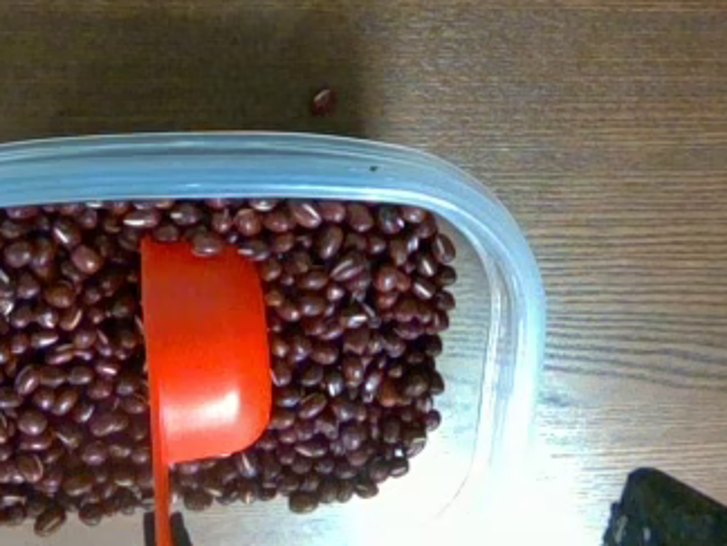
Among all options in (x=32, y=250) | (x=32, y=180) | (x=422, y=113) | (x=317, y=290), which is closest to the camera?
(x=32, y=180)

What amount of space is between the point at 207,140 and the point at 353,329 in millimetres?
65

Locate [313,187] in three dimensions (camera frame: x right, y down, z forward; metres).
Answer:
(-0.011, -0.017, 0.148)

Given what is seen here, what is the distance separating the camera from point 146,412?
7.15 inches

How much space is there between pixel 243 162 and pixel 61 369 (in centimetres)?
7.2

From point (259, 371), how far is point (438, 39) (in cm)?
11.1

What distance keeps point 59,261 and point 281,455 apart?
0.08 metres

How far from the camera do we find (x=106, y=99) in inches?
7.93

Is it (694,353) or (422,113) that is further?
(694,353)

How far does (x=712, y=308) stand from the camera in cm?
27.0

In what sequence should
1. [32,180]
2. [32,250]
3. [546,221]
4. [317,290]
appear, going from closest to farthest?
[32,180], [32,250], [317,290], [546,221]

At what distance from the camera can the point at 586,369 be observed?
269 millimetres

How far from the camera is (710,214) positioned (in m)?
0.26

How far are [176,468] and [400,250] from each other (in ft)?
0.27

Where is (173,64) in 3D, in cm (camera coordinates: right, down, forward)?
(-5.5, -6.0, 20.2)

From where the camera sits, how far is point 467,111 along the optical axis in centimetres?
22.5

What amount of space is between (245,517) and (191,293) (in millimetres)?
77

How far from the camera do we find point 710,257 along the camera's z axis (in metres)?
0.26

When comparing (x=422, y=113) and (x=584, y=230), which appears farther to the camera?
(x=584, y=230)

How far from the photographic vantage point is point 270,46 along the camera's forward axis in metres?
0.21

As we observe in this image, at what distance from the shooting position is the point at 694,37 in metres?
0.23

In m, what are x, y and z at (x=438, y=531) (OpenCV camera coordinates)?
(0.019, 0.066, 0.196)

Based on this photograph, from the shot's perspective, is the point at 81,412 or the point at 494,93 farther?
the point at 494,93
